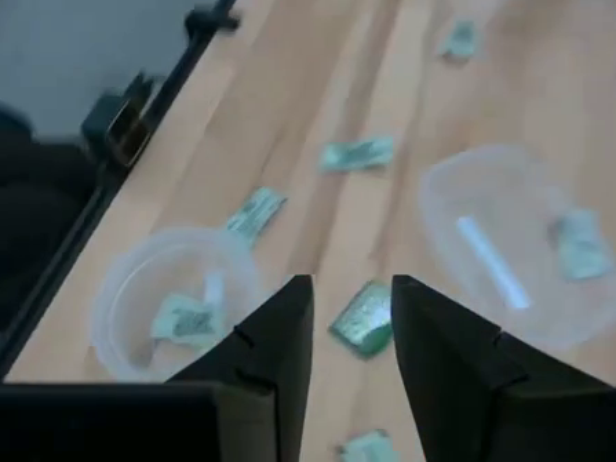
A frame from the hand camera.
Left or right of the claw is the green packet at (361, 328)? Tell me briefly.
Right.
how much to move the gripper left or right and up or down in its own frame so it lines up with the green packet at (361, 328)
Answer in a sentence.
It's 2.8 cm to the right and 12.7 cm down.
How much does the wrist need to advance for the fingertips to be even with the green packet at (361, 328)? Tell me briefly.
16.8 cm.
